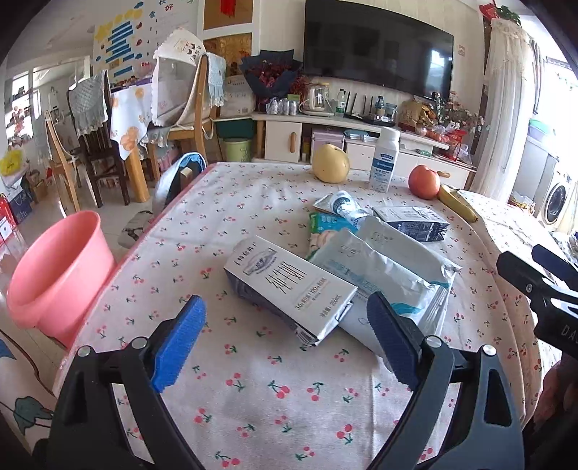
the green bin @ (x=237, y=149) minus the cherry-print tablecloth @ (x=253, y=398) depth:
54 inches.
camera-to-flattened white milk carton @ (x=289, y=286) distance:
7 inches.
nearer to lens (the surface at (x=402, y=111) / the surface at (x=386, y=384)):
The surface at (x=386, y=384).
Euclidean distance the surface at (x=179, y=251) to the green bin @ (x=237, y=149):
56 inches.
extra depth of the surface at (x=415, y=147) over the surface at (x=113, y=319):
45 inches.
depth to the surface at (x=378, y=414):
5 inches.
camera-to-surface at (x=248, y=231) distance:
12 inches.
